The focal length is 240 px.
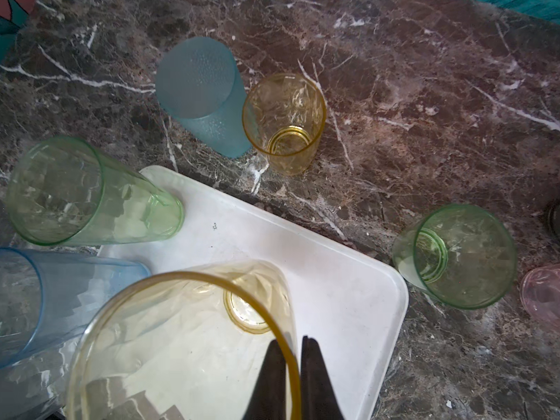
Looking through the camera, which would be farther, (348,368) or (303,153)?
(348,368)

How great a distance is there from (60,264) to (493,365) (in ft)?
1.460

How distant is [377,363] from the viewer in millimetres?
265

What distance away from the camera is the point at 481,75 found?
1.007ft

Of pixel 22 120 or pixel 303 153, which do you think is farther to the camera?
pixel 22 120

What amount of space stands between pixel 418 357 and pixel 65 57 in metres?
0.649

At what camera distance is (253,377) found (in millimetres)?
154

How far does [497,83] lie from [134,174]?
0.449m

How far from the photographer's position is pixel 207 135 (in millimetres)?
252

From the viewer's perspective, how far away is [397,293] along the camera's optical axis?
273 millimetres

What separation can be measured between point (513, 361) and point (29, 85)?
760mm

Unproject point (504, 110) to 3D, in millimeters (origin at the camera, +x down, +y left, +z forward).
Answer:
(-120, -291, 296)

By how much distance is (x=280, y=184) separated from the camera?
320 millimetres

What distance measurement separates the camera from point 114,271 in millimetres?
260

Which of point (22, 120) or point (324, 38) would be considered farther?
point (22, 120)

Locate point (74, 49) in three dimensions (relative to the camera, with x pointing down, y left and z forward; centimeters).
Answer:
(-23.9, 32.6, 40.0)

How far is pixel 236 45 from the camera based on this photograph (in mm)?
363

